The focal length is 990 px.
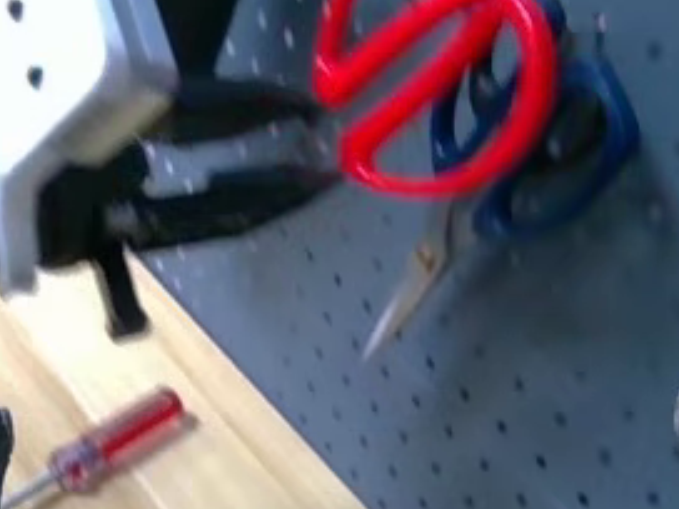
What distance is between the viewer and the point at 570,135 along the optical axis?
0.34 m

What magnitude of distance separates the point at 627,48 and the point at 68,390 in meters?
0.36

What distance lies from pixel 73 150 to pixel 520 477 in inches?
10.36

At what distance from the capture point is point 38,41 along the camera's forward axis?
10.36 inches

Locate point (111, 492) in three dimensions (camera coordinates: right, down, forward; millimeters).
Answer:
(-121, 126, 505)

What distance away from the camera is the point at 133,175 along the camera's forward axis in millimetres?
328

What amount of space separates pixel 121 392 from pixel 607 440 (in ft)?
0.97

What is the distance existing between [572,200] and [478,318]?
0.375ft

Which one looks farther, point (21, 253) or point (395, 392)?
point (395, 392)

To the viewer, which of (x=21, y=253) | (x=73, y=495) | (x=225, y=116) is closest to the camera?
(x=21, y=253)

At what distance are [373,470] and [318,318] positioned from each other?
0.09m

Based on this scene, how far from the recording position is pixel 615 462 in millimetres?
398

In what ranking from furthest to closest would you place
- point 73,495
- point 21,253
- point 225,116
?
point 73,495 → point 225,116 → point 21,253

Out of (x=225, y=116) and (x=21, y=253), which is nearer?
(x=21, y=253)

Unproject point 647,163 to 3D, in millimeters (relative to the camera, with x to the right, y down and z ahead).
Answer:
(106, -31, 352)

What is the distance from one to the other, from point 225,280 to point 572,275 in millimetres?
273

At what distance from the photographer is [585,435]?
0.41 metres

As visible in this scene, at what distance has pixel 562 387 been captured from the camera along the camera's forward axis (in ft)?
1.34

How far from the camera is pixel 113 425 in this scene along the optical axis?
530mm

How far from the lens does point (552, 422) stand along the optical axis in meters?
0.42

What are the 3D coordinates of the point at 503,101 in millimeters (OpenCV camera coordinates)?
(56, -52, 352)

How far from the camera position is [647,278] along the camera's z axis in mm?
360
